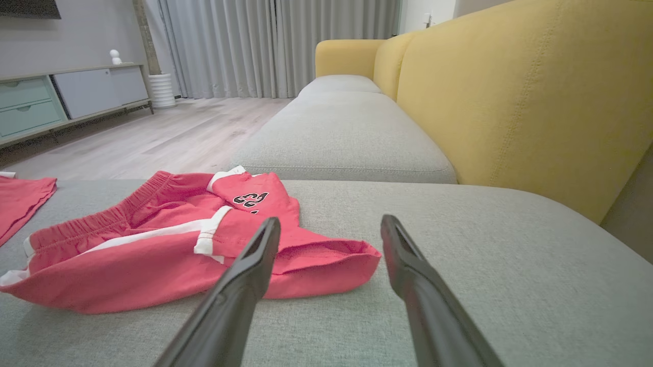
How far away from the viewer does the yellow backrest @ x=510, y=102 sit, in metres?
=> 0.450 metres
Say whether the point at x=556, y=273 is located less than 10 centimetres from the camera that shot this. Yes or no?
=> No
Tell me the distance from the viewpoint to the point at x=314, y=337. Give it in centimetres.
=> 17.3 centimetres
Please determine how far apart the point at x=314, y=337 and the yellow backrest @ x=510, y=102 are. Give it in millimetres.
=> 522 millimetres
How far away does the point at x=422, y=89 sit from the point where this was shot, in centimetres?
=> 94.0 centimetres
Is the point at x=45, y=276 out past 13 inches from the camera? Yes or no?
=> No
